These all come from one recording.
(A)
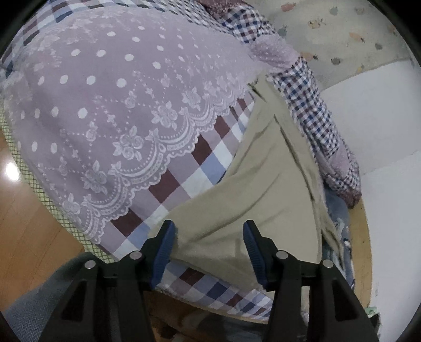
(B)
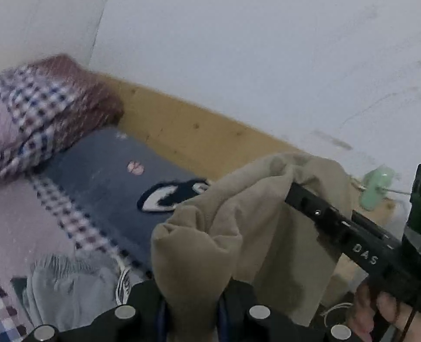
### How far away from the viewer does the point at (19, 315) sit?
The depth of the point at (19, 315) is 0.377 m.

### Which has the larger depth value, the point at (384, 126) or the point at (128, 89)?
Comparing the point at (128, 89) and the point at (384, 126), the more distant object is the point at (128, 89).

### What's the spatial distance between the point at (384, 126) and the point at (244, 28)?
The distance from the point at (384, 126) to the point at (244, 28) is 0.577 m.

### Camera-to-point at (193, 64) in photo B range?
The depth of the point at (193, 64) in photo B is 0.990 m.

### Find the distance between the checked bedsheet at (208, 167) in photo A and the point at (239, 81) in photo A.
A straight line from the checked bedsheet at (208, 167) in photo A to the point at (239, 81) in photo A would be 0.199 m long.

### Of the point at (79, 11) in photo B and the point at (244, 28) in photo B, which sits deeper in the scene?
Given the point at (79, 11) in photo B and the point at (244, 28) in photo B, the farther one from the lens is the point at (79, 11) in photo B.

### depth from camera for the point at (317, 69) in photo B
The distance from the camera to the point at (317, 69) in photo B comes out to 0.773 m.

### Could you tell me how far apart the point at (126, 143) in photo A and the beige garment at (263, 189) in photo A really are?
The segment joining the point at (126, 143) in photo A and the beige garment at (263, 189) in photo A has a length of 0.177 m.

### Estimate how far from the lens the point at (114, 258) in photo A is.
The point at (114, 258) in photo A has a depth from the camera of 0.130 m.

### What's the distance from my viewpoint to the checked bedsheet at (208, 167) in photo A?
The depth at the checked bedsheet at (208, 167) in photo A is 0.163 m.

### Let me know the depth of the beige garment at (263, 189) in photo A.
From the lens, the beige garment at (263, 189) in photo A is about 0.215 m away.

